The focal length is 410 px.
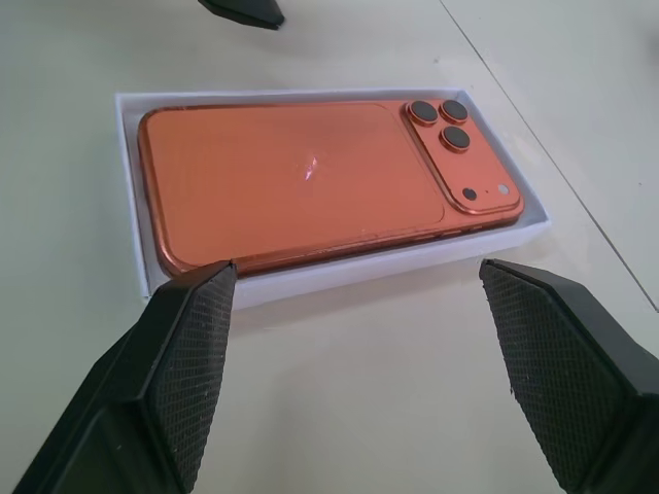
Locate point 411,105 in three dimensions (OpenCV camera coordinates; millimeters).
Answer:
(45, -73, 209)

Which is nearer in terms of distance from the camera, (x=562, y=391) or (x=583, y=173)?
(x=562, y=391)

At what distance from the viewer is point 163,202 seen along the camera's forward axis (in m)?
0.142

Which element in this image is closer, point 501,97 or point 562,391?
point 562,391

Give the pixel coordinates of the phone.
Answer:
[299,175]

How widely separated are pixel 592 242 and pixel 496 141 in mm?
78

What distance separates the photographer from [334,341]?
5.85 inches

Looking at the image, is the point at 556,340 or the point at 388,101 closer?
the point at 556,340

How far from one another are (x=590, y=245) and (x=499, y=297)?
6.66 inches

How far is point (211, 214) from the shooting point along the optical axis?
14.5 cm

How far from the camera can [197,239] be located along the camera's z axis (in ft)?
0.453

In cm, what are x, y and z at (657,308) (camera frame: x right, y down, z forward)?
(17.5, 3.2, 21.1)

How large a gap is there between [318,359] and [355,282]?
0.038 meters

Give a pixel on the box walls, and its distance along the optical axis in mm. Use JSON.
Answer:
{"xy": [340, 270], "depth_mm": 152}

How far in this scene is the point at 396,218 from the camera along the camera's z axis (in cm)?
16.9

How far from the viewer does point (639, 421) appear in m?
0.055

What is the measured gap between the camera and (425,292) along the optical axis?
0.565ft

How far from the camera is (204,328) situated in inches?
2.98

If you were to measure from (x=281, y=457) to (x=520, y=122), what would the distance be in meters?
0.255
